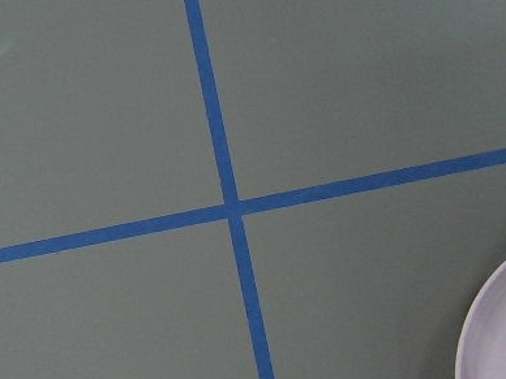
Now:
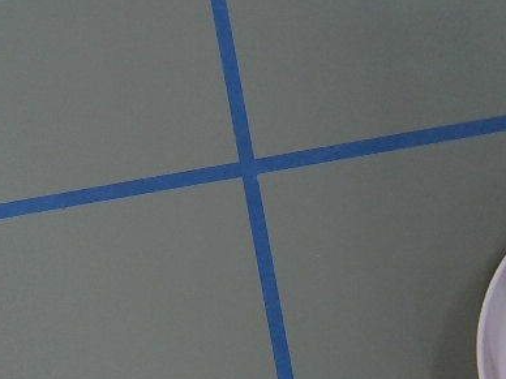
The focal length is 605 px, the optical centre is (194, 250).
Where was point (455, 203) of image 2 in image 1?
[433, 239]
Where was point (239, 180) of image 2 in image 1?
[225, 221]
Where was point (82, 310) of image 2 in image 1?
[77, 349]
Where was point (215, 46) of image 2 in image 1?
[199, 94]
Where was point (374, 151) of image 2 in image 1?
[353, 191]
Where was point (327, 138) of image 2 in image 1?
[308, 179]
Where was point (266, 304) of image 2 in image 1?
[254, 340]
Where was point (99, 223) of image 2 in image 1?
[92, 265]
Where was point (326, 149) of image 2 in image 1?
[307, 189]
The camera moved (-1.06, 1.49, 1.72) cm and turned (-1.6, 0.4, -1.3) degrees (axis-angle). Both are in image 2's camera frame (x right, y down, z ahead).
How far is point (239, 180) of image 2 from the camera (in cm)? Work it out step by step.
Same point in image 1: (225, 221)
Lens distortion: small
With the camera's turn undone = (225, 221) rotated by (1.6, -0.4, 1.3) degrees = (222, 205)
Disparity in y = 205 - 180 = 25 px
Pixels from centre = 205 - 250 = -45 px
Depth = (focal length * move down - pixels from centre * move ahead) / disparity = (605 * 1.49 - (-45) * 1.72) / 25 = (901.45 - (-77.4)) / 25 = 978.85 / 25 = 39.2 cm
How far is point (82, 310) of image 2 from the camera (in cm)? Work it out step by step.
Same point in image 1: (77, 349)
Lens distortion: small
With the camera's turn undone = (77, 349) rotated by (1.6, -0.4, 1.3) degrees = (71, 329)
Disparity in y = 329 - 310 = 19 px
Pixels from centre = 329 - 250 = 79 px
Depth = (focal length * move down - pixels from centre * move ahead) / disparity = (605 * 1.49 - 79 * 1.72) / 19 = (901.45 - 135.88) / 19 = 765.57 / 19 = 40.3 cm
